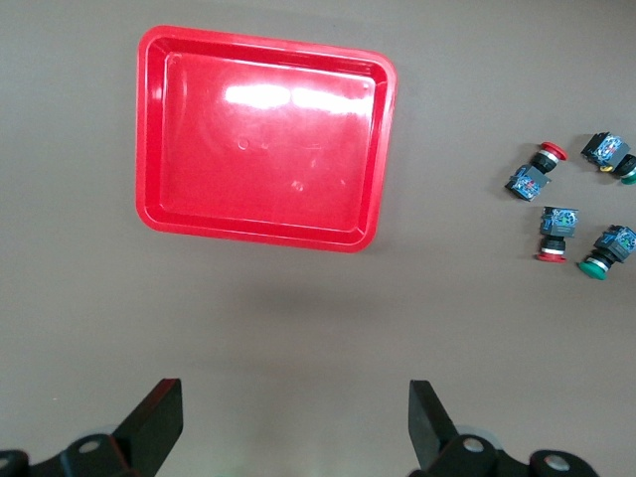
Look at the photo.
Input: How big is the sideways gap from the hand to the red tray seen at <263, 131>, and which way (millimetres)?
Output: 69 millimetres to the left.
Input: how much up/down does the arm need to go, in the tool frame, to face the red tray seen at <263, 131> straight on
I need it in millimetres.
Output: 182 millimetres up.
